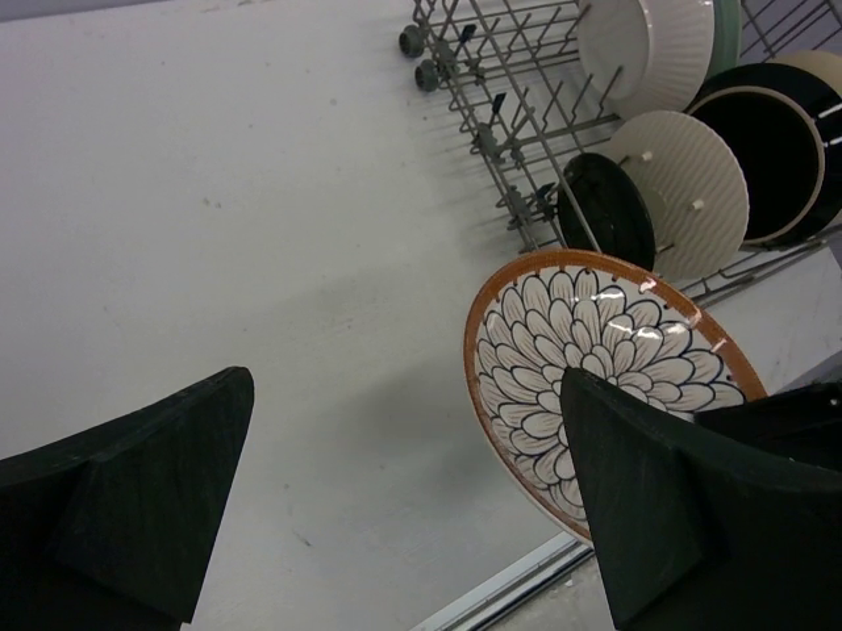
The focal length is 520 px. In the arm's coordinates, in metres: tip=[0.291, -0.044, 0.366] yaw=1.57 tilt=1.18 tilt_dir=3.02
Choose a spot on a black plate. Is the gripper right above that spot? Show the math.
Black plate: pixel (607, 193)
Where the gripper would land: (311, 441)
Gap right in the picture ≈ 0.250 m
Gap up in the picture ≈ 0.223 m
Picture right, in the arm's axes = (cos(yaw), sin(yaw)) = (cos(1.57), sin(1.57)) = (0.001, 1.000)
Picture up, in the arm's axes = (-sin(yaw), cos(yaw)) = (-1.000, 0.001)
Move = gap right × picture right + gap up × picture up = 0.250 × (0.001, 1.000) + 0.223 × (-1.000, 0.001) = (-0.223, 0.250) m
New position = tip + move = (0.291, -0.044) + (-0.223, 0.250) = (0.068, 0.206) m
Distance to move = √((-0.223)² + 0.250²) = 0.335 m
Lined up (within 0.02 m)? 0.335 ≥ 0.02, so no
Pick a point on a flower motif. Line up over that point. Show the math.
Flower motif: pixel (554, 321)
Where the gripper would land: (311, 441)
Gap right in the picture ≈ 0.134 m
Gap up in the picture ≈ 0.066 m
Picture right, in the arm's axes = (cos(yaw), sin(yaw)) = (cos(1.57), sin(1.57)) = (0.001, 1.000)
Picture up, in the arm's axes = (-sin(yaw), cos(yaw)) = (-1.000, 0.001)
Move = gap right × picture right + gap up × picture up = 0.134 × (0.001, 1.000) + 0.066 × (-1.000, 0.001) = (-0.066, 0.134) m
New position = tip + move = (0.291, -0.044) + (-0.066, 0.134) = (0.225, 0.090) m
Distance to move = √((-0.066)² + 0.134²) = 0.149 m
Lined up to begin with (within 0.02 m)? 0.149 ≥ 0.02, so no
